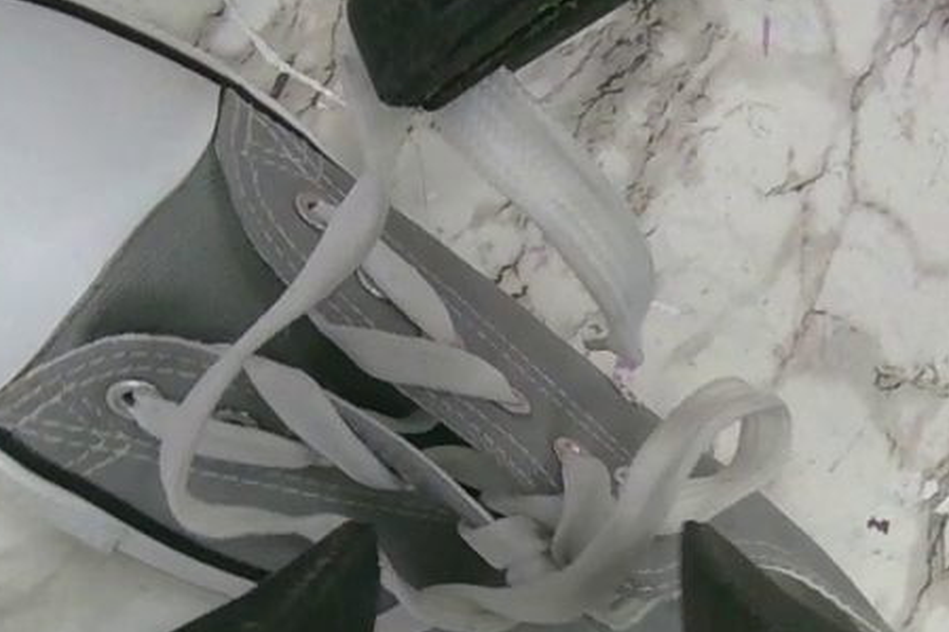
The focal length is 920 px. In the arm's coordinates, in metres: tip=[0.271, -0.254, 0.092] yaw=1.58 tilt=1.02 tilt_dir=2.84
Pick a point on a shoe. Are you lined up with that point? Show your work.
Shoe: pixel (155, 311)
Where the gripper would land, going straight down: (492, 539)
Offset right in the image: about -0.055 m
Offset up in the image: about 0.039 m
Image right, in the arm's axes = (cos(yaw), sin(yaw)) = (cos(1.58), sin(1.58)) = (-0.009, 1.000)
Image up, in the arm's axes = (-sin(yaw), cos(yaw)) = (-1.000, -0.009)
Move = offset right * image right + offset up * image up = -0.055 * (-0.009, 1.000) + 0.039 * (-1.000, -0.009) = (-0.039, -0.055) m
New position = tip + move = (0.271, -0.254) + (-0.039, -0.055) = (0.232, -0.309) m
Length of the move = sqrt((-0.039)^2 + (-0.055)^2) = 0.067 m
Lined up (within 0.02 m)? 0.067 >= 0.02, so no
